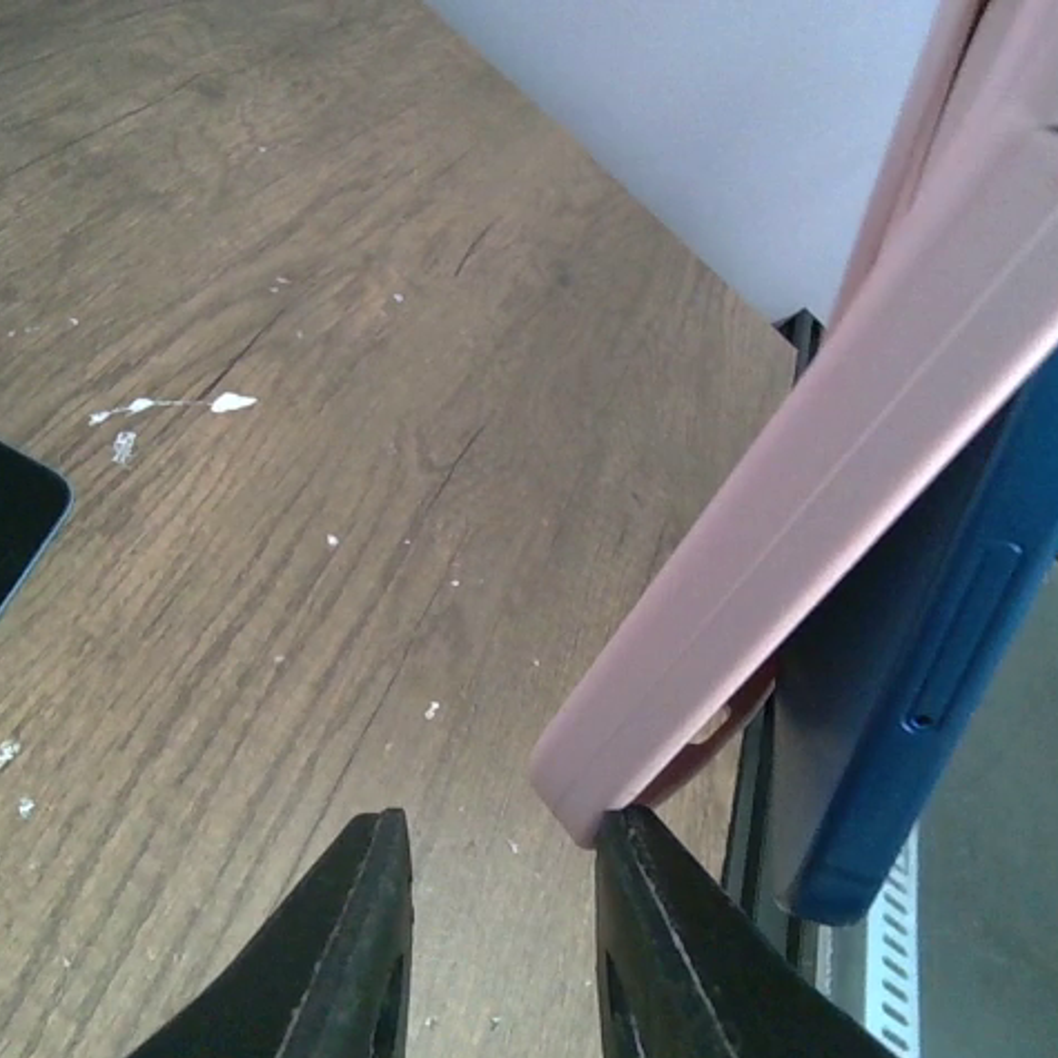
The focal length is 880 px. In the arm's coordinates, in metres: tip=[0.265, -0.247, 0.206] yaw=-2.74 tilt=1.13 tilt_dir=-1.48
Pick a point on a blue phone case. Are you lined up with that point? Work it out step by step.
Blue phone case: at (889, 667)
Spot straight below the gripper: (104, 1023)
Offset right in the picture ≈ 0.017 m
Offset up in the picture ≈ 0.010 m
Picture right, in the arm's axes = (cos(yaw), sin(yaw)) = (cos(-2.74), sin(-2.74)) = (-0.920, -0.391)
Picture up, in the arm's axes = (-sin(yaw), cos(yaw)) = (0.391, -0.920)
Move = offset right × picture right + offset up × picture up = 0.017 × (-0.920, -0.391) + 0.010 × (0.391, -0.920) = (-0.012, -0.016) m
Goal = tip + move = (0.265, -0.247) + (-0.012, -0.016) = (0.253, -0.263) m
Distance to move = √((-0.012)² + (-0.016)²) = 0.02000 m
Lined up (within 0.02 m)? 0.02000 ≥ 0.02, so no
